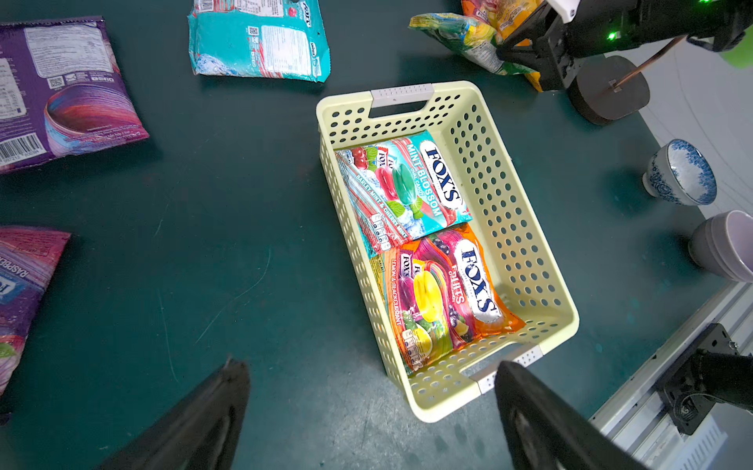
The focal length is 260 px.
1. how much further does the gripper need to advance to be level with the basket at (x=456, y=116)
Reply in plain English.
Projected onto the approach axis, the distance from the fingertips to the basket at (x=456, y=116) comes to 0.324 metres.
2. how far forward must the claw go to be level with the teal candy bag at (x=249, y=38)
Reply in plain English.
Moving straight along its axis, the tool tip reaches the level of the teal candy bag at (x=249, y=38) after 0.331 metres.
3. how much up/down does the arm need to go, in the end effector's frame, to face the basket at (x=456, y=116) straight on
Reply in plain English.
On the wrist cam picture, the basket at (x=456, y=116) is away from where the fingers aim, vertically, by 0.053 metres up.
